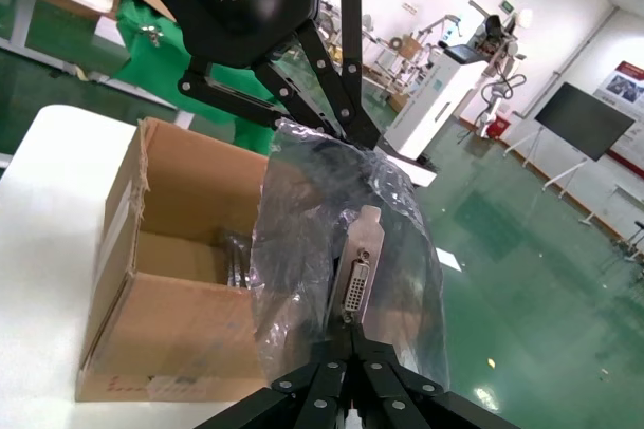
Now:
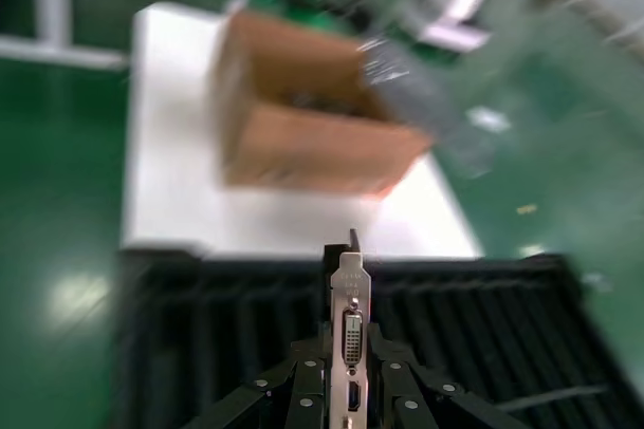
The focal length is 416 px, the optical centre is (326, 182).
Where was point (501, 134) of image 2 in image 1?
[455, 275]
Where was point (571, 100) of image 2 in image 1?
[516, 242]
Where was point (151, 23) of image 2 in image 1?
[46, 126]
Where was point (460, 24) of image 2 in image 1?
[411, 162]
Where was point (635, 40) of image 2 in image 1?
[564, 188]
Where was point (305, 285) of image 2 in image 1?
out of view
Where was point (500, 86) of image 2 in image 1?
[450, 224]
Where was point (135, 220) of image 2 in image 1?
out of view
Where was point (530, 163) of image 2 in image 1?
[486, 308]
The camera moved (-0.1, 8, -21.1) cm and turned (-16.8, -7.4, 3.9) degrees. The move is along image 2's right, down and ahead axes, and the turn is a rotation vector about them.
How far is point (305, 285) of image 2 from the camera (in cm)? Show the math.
Match in image 1: out of view, so can't triangulate
Estimated depth: about 42.8 cm
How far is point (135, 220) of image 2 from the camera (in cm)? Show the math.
Match in image 1: out of view, so can't triangulate
Estimated depth: about 53.9 cm
